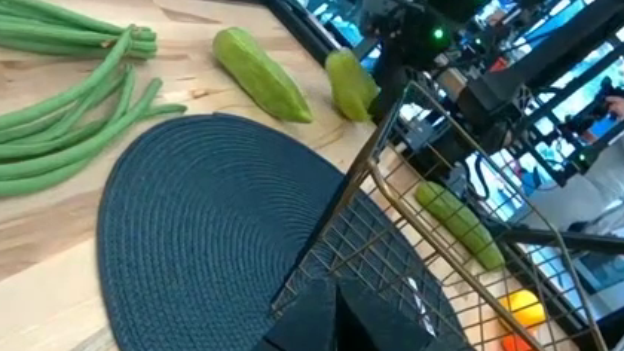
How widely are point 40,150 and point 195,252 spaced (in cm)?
10.8

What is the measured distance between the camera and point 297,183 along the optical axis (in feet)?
1.511

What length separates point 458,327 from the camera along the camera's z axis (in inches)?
19.43

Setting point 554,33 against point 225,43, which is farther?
point 554,33

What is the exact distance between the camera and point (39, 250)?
0.230 meters

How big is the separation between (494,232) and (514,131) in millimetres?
153

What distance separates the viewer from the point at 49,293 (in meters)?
0.219

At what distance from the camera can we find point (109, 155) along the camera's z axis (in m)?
0.310

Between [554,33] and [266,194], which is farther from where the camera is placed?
[554,33]

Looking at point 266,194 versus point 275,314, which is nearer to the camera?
point 275,314

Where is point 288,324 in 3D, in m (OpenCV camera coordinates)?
(-0.004, 0.025, 0.078)

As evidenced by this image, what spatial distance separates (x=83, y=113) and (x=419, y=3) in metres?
0.385

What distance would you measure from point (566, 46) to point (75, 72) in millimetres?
600

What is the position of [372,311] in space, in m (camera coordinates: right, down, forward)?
(0.011, 0.024, 0.084)

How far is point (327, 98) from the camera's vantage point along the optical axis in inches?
27.10

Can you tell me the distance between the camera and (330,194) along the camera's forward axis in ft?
1.620

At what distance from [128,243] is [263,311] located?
0.321 feet

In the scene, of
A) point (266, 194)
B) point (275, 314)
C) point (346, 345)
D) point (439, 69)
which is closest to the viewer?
point (346, 345)

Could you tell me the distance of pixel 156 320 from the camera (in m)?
0.249

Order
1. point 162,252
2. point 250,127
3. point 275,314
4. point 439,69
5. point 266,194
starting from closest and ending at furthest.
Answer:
1. point 162,252
2. point 275,314
3. point 266,194
4. point 250,127
5. point 439,69

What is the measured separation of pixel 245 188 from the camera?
39.5cm

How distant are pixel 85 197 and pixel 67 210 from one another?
0.017m

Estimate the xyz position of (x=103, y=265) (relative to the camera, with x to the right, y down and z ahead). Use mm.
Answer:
(-112, 48, 250)
